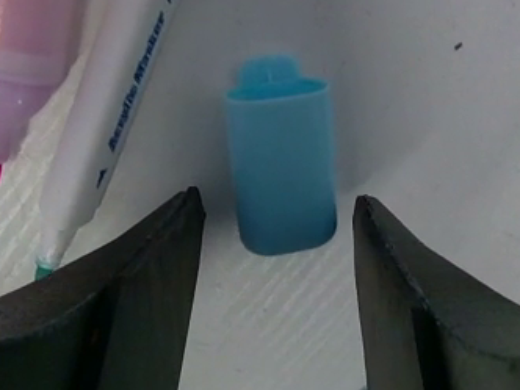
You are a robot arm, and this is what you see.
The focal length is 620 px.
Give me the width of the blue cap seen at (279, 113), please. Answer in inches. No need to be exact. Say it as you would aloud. one inch
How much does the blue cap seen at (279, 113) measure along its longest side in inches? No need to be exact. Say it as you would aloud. two inches
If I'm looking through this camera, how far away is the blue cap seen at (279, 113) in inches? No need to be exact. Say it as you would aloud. five inches
